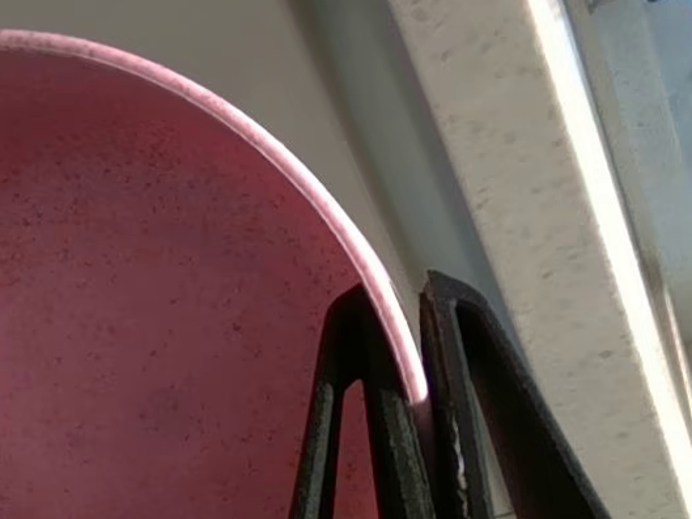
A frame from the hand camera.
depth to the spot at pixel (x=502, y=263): 10.9in.
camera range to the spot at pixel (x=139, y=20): 11.2in.
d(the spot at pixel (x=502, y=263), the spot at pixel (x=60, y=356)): 6.0in.
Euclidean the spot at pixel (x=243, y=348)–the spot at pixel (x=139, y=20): 6.4in.
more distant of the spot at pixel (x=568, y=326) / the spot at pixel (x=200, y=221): The spot at pixel (x=568, y=326).
